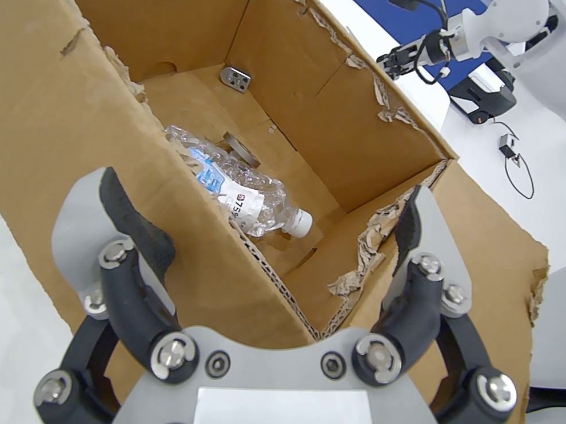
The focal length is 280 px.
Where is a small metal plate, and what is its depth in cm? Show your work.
Position in the image: (235, 79)
Edges: (220, 71), (248, 85)
Span in pixels = √((248 − 220)² + (85 − 71)²) = 31 px
Physical span ≈ 4.3 cm
Distance from the camera = focal length × physical span / span in pixels = 280 × 4.3 / 31 = 38.8 cm
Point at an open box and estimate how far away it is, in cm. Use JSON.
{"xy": [33, 96], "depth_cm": 14.3}
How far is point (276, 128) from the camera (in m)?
0.39
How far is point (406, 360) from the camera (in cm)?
6.1
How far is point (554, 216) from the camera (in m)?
2.25
